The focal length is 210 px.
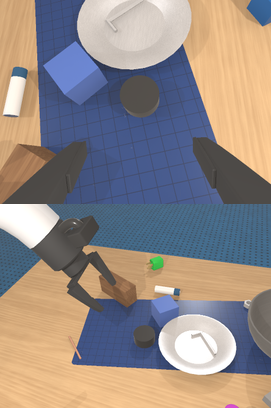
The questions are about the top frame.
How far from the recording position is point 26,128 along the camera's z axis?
0.879 ft

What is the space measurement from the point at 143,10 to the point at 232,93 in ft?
0.55

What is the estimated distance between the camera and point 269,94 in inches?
9.73

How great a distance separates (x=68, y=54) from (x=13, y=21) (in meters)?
0.16

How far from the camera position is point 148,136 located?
249 millimetres

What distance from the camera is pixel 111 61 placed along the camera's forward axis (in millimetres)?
260

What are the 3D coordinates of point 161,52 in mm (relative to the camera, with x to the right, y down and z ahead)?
(33, -63, 259)

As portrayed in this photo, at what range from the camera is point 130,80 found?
0.804 feet

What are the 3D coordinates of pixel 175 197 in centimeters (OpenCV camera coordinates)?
(4.3, 10.0, 23.0)

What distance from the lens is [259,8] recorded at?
26.0cm

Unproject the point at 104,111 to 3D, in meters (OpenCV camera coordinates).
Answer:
(-0.040, 0.012, 0.262)

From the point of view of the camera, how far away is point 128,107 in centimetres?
23.7

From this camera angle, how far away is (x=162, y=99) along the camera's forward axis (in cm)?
25.9

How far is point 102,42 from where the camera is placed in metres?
0.28
